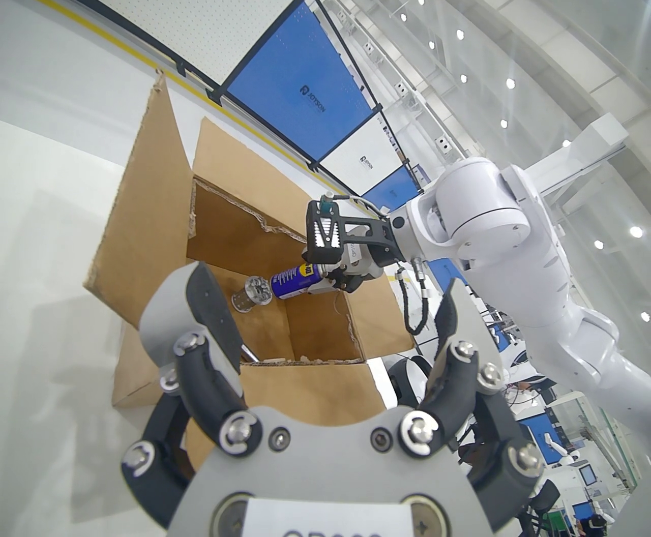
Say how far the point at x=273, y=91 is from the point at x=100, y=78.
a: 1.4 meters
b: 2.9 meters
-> a
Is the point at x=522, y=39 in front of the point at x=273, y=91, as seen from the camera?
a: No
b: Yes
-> a
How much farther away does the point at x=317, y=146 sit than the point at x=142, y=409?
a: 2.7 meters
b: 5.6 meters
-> a
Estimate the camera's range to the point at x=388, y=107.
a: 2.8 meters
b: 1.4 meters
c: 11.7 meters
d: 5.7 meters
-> d
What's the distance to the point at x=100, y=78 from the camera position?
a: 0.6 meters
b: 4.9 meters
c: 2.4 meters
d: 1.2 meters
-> d
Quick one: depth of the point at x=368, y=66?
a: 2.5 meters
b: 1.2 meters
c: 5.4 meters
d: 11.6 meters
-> c
